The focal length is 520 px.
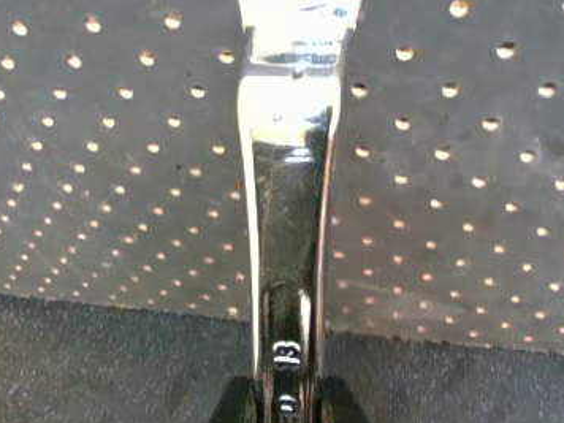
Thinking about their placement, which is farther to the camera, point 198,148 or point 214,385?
point 214,385

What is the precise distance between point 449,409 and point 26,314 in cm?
26.6

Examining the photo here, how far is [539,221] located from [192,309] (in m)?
0.20

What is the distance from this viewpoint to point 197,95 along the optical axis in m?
0.17

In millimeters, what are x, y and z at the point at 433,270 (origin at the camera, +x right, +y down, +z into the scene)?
(65, 25, 223)

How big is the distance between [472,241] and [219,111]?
110mm

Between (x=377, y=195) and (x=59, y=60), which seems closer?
(x=59, y=60)

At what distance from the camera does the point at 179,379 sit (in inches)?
11.45

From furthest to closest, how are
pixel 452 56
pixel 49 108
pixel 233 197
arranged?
pixel 233 197 → pixel 49 108 → pixel 452 56

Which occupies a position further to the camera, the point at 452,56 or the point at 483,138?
the point at 483,138

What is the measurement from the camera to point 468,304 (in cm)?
24.1

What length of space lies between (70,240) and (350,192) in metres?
0.15

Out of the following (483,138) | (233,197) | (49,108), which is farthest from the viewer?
(233,197)

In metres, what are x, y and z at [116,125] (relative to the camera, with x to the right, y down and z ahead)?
(-0.061, -0.031, 0.187)

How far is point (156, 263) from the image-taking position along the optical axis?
0.27 metres

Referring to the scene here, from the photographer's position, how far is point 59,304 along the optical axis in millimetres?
333

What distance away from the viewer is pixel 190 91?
6.58 inches

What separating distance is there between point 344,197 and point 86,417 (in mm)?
205

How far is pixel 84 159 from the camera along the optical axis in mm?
207

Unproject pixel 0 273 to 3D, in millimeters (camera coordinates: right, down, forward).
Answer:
(-176, 39, 316)

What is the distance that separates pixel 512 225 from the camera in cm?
19.1

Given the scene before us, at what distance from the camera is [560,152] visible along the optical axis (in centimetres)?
15.9

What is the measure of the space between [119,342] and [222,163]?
6.71 inches
